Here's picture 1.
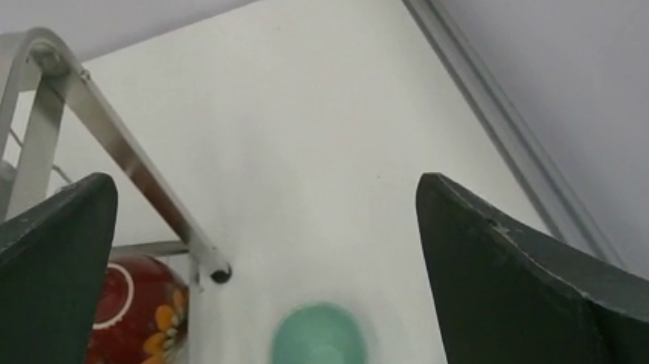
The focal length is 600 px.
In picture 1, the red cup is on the left.
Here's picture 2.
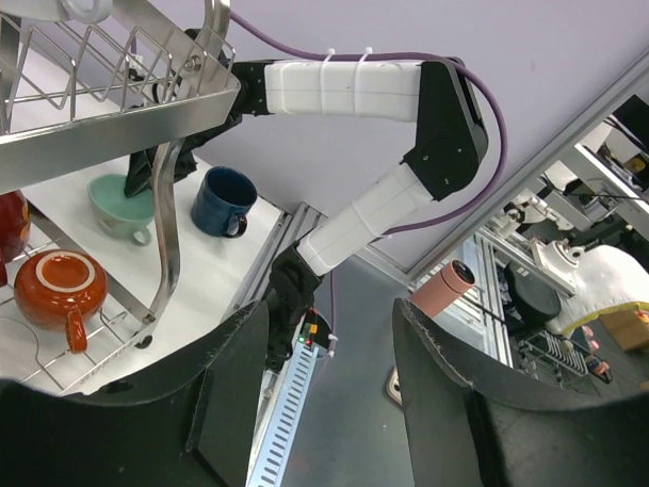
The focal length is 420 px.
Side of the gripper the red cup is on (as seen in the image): left
